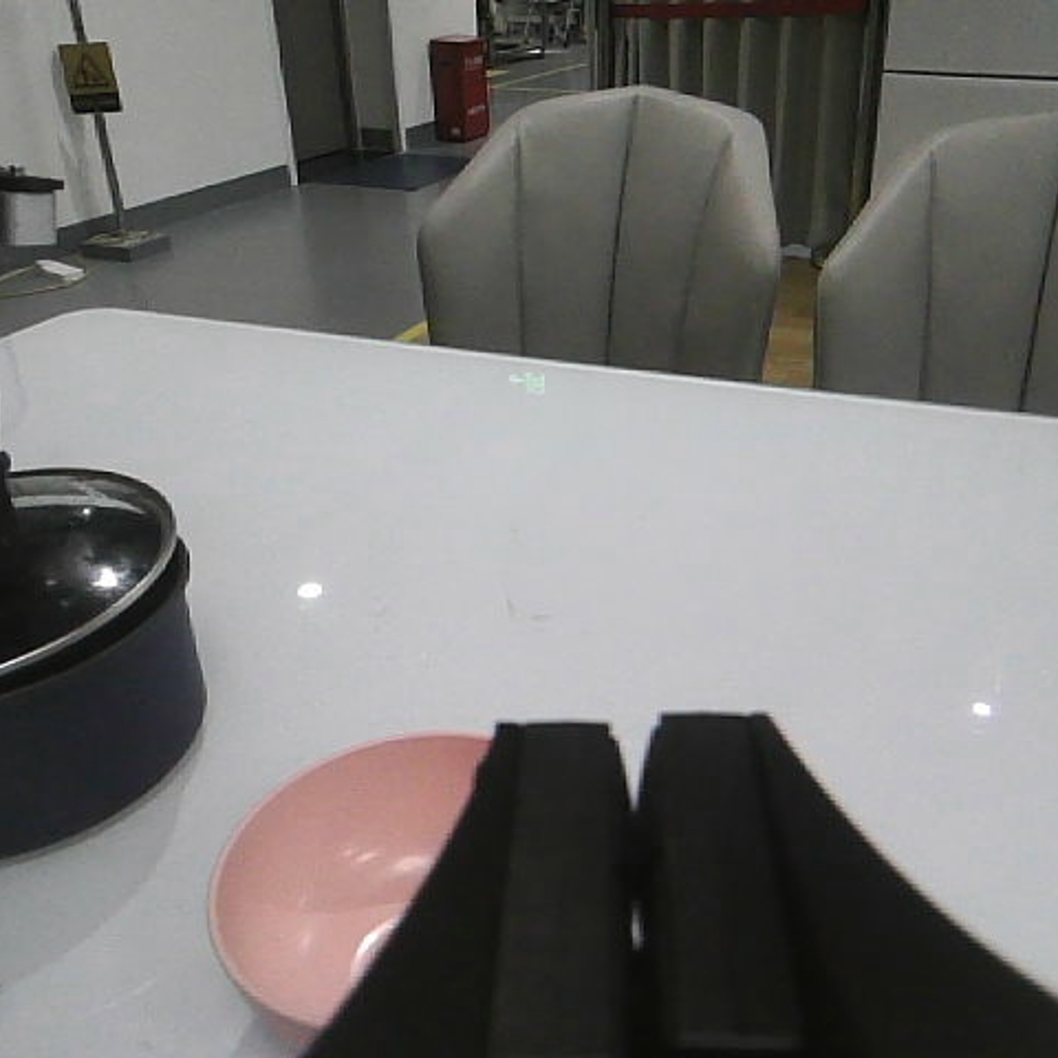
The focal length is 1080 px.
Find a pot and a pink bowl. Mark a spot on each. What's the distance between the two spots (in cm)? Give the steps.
Pot: at (58, 682), depth ≈ 42.2 cm
Pink bowl: at (329, 860), depth ≈ 41.5 cm
Difference across the image ≈ 12.5 cm
Depth difference = 42.2 − 41.5 = 0.7 cm
Total distance = √(difference across the image² + depth difference²) = √(12.5² + 0.7²) = 12.5 cm
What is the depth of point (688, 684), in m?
0.563
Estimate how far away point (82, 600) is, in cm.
45.7
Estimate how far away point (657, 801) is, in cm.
9.8
